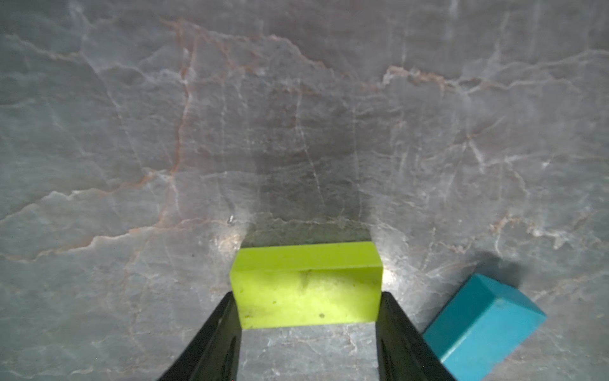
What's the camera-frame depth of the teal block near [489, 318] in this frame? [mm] 93
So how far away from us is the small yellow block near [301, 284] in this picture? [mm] 86
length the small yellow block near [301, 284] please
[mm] 60
